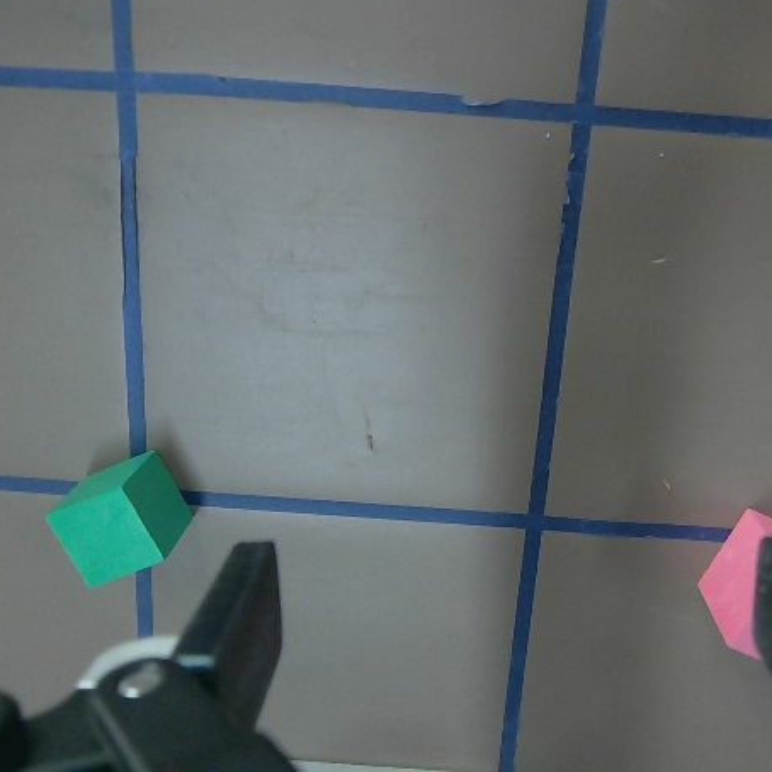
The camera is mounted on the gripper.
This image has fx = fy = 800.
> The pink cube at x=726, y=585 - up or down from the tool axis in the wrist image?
down
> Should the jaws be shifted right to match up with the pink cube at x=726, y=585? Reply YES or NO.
YES
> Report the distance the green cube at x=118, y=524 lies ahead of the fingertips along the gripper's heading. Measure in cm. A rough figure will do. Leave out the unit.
25
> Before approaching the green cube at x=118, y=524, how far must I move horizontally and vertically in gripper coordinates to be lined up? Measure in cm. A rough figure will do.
left 20; down 10
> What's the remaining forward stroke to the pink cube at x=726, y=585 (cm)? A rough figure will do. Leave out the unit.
28
